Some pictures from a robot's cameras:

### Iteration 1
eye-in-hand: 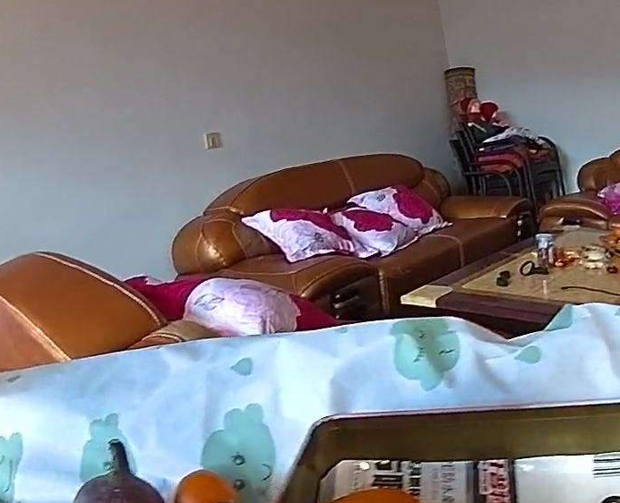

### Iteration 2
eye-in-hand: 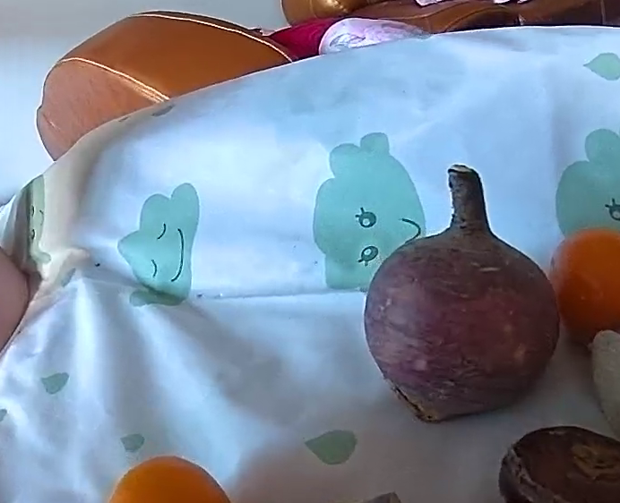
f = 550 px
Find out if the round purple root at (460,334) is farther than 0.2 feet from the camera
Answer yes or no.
yes
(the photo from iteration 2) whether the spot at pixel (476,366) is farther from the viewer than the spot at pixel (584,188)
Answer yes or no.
no
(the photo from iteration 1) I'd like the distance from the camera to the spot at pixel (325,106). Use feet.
11.7 feet
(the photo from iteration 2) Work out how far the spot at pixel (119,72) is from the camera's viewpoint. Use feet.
3.5 feet
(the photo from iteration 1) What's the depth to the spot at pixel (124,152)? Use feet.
8.6 feet
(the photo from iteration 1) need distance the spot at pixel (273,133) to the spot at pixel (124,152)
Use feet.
3.2 feet
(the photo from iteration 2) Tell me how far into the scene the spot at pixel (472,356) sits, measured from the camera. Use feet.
0.4 feet
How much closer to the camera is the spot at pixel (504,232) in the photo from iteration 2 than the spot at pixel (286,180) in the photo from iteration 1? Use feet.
9.4 feet
